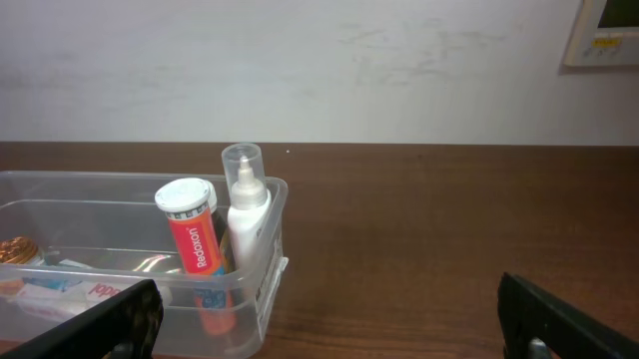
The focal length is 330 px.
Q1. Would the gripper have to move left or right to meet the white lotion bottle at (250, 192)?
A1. Left, judging by the image.

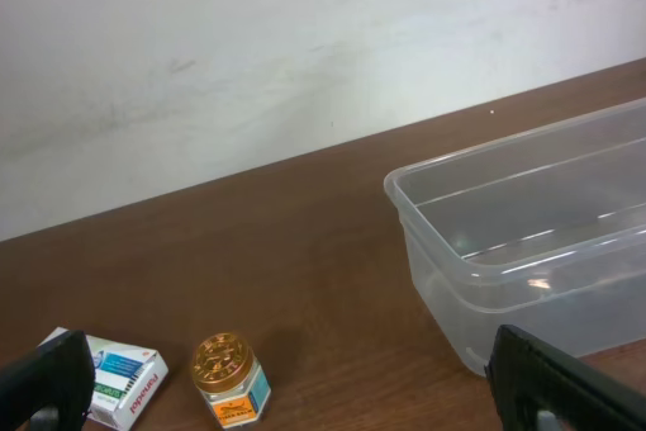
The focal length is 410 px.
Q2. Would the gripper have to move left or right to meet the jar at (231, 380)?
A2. Left, judging by the image.

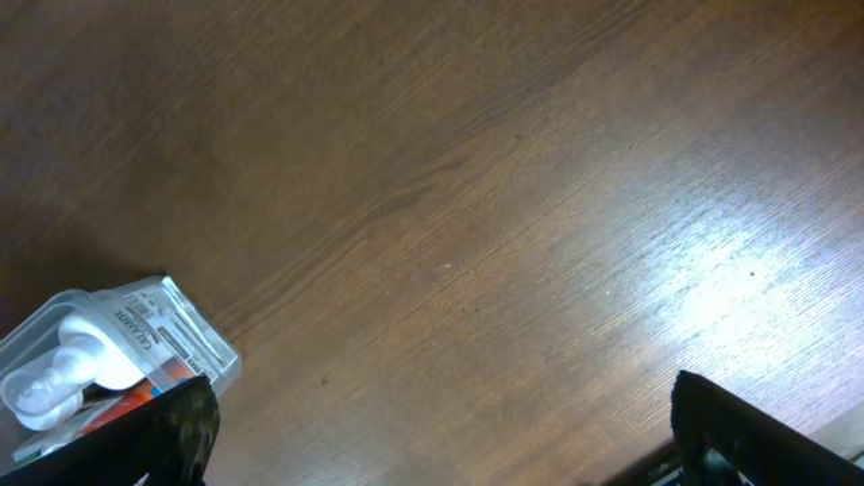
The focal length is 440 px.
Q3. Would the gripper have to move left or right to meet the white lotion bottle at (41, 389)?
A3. Left, judging by the image.

